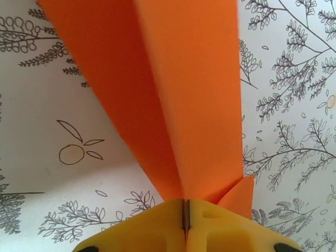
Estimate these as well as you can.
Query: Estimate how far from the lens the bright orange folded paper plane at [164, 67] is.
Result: It's about 3.7 inches away.
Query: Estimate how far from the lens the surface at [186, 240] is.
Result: It's about 2.7 inches away.
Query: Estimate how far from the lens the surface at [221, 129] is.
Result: It's about 4.8 inches away.
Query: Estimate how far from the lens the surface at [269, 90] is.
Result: It's about 5.6 inches away.
